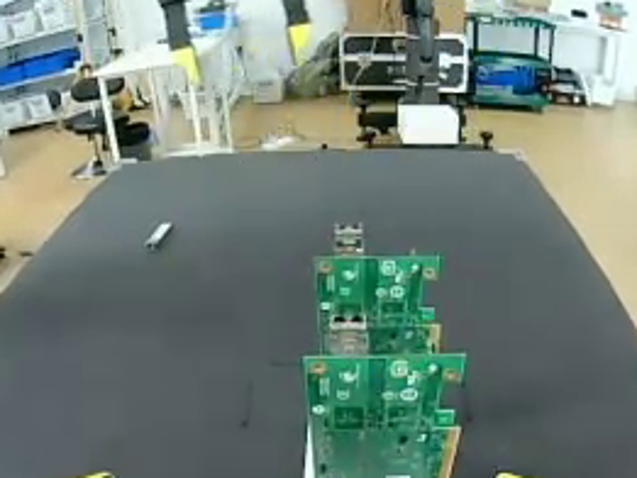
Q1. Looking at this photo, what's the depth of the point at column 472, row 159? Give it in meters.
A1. Its depth is about 0.785 meters.

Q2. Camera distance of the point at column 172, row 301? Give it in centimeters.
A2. Estimated at 49.2 centimeters.

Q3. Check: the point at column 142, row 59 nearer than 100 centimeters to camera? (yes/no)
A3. No.

